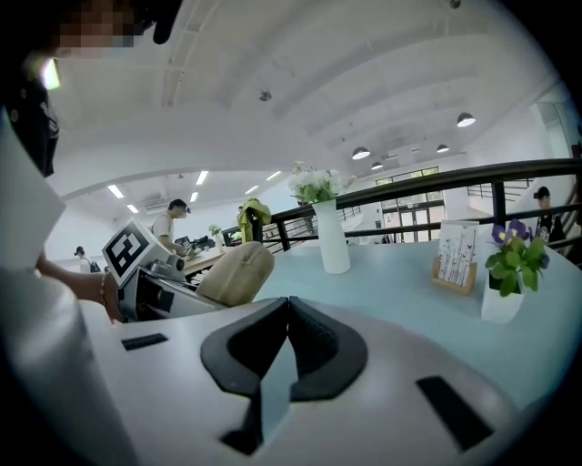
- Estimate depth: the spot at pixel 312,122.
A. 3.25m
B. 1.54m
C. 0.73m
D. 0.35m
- A.
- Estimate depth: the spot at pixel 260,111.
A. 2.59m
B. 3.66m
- A.
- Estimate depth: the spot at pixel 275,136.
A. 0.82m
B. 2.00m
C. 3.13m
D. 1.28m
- C.
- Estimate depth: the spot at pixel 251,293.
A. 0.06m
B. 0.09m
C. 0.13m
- C.
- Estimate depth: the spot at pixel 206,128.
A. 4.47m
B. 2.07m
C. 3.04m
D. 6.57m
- B.
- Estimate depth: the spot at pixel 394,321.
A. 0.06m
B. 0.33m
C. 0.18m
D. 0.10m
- C.
